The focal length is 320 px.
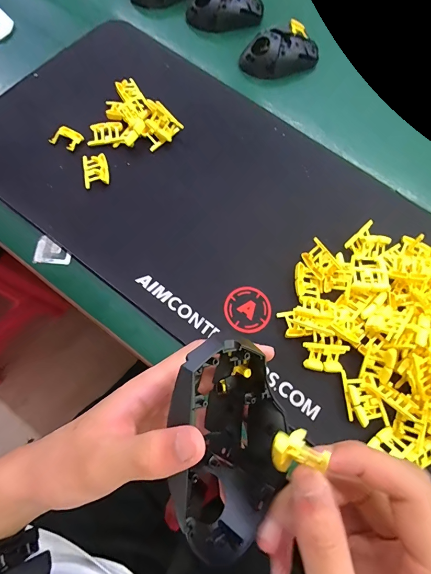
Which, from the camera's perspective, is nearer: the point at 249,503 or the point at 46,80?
the point at 249,503

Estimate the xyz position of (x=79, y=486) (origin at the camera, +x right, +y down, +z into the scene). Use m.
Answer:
(-0.068, 0.100, 0.160)

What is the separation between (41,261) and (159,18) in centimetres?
43.5

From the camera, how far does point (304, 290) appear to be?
1.079 feet

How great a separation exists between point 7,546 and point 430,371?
0.351 meters

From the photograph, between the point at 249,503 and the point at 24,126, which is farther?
the point at 24,126

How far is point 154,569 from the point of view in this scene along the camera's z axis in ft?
1.117

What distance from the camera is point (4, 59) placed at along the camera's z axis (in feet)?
1.729

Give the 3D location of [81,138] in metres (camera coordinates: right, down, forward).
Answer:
(-0.160, -0.178, 0.383)

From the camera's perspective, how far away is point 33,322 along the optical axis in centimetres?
90.9

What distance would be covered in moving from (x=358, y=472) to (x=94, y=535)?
1.109 feet

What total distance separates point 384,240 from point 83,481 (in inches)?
13.41

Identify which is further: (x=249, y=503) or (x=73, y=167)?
(x=73, y=167)

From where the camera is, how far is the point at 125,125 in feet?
1.285

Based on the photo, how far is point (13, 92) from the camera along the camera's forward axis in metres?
0.404

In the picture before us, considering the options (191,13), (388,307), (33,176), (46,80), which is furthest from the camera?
(191,13)

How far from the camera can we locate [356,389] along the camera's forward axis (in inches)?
11.85

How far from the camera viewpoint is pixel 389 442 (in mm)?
290

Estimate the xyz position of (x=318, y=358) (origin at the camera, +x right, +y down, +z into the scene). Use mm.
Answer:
(99, 69, 308)

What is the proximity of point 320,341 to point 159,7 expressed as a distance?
0.549 metres

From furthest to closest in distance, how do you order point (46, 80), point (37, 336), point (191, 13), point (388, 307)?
point (37, 336), point (191, 13), point (46, 80), point (388, 307)

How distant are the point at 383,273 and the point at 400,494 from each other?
23.2cm

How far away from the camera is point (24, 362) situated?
1047 mm
